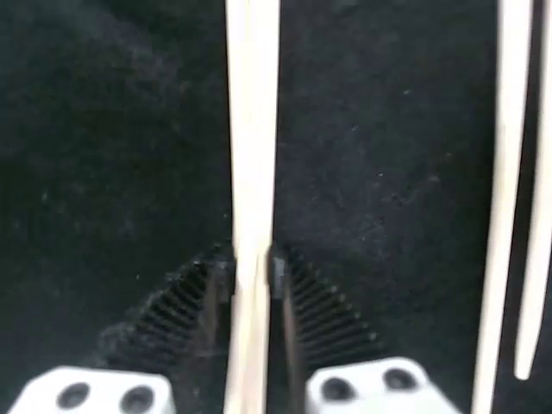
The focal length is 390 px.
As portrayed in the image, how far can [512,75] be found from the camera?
0.347 feet

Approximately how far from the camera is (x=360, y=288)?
12.8cm

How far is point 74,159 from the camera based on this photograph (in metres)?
0.110

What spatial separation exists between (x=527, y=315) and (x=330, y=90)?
101 millimetres

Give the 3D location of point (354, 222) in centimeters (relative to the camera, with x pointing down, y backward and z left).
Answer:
(0.6, -12.0, -2.6)

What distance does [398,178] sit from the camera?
0.379 feet

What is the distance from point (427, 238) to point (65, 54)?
11.5 cm

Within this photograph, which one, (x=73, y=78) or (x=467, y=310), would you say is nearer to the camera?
(x=73, y=78)

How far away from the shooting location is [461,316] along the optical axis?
133mm

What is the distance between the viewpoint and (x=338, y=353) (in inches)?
3.40

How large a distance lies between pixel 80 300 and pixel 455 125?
0.411 feet

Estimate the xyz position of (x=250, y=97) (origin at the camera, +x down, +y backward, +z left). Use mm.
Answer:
(-28, -105, 6)

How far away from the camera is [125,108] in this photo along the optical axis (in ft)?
0.345

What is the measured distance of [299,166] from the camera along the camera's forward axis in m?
0.113

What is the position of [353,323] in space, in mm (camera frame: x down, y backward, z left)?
(29, -93, -19)

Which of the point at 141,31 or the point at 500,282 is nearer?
the point at 141,31

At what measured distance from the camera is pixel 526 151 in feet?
0.374

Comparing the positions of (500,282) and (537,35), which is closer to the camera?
(537,35)

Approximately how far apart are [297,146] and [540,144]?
7.0 cm

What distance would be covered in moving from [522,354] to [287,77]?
12.5 centimetres
